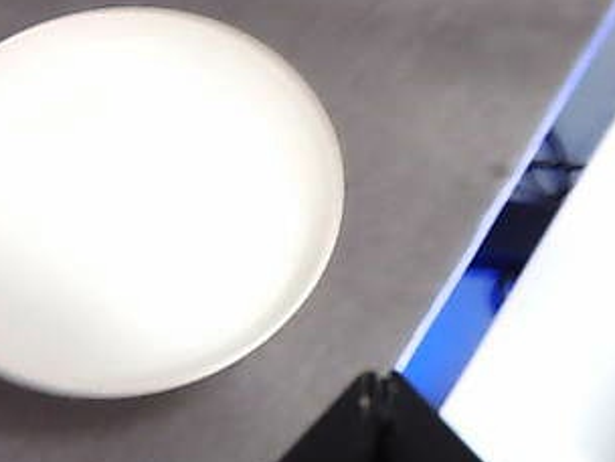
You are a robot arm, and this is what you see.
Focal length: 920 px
How far is the spot at column 427, row 219 from where the picture was taken? Answer in a sentence.
Answer:
The spot at column 427, row 219 is at a depth of 0.460 m.
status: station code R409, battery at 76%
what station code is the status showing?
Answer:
the station code is R409.
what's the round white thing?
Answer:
a plate
Range to the spot at column 116, row 199? Answer in a sentence.
Answer:
From the viewpoint of this photo, the spot at column 116, row 199 is 0.453 m away.
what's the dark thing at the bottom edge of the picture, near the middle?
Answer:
it looks like the tip of the black gripper.
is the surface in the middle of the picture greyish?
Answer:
yes, it is
How far is the spot at column 61, row 359 from me, looking through this camera? Answer in a sentence.
Answer:
Measured from the camera, the spot at column 61, row 359 is 0.414 m away.
